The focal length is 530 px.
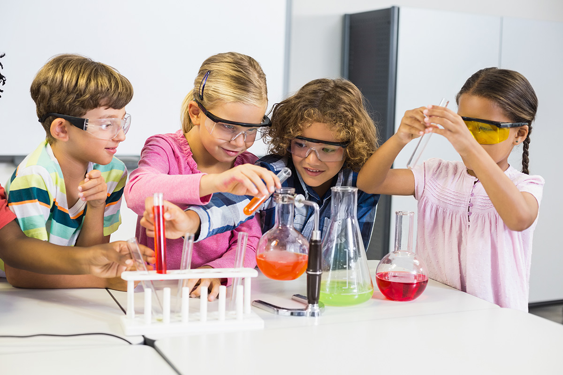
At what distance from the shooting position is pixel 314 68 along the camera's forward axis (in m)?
3.59

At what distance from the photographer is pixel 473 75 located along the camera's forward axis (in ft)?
5.45

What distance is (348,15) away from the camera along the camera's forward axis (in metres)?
3.58

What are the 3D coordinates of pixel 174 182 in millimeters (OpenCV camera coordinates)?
(-256, -13, 1268)

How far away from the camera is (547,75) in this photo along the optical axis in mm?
3658

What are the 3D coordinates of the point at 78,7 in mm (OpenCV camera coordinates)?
(-1073, -952, 2805)

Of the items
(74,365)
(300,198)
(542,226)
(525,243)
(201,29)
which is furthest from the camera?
(542,226)

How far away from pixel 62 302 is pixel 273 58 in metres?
2.42

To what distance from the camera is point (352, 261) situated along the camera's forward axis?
4.10 ft

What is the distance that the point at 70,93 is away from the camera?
56.6 inches

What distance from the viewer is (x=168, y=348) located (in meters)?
0.99

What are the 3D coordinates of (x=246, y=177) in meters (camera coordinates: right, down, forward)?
(-0.08, -0.02, 1.14)

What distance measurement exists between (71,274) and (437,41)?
279 centimetres

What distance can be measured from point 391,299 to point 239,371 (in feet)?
1.85

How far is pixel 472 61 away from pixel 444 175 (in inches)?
80.6

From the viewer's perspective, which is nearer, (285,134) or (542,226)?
(285,134)

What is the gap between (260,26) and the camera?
3.29 metres

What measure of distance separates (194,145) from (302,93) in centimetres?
39

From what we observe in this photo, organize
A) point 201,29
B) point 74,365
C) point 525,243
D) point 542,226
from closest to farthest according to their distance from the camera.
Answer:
point 74,365
point 525,243
point 201,29
point 542,226

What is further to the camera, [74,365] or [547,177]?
[547,177]

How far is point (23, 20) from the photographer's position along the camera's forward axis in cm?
269

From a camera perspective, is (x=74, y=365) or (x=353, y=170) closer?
(x=74, y=365)

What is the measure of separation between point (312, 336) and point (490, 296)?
721mm
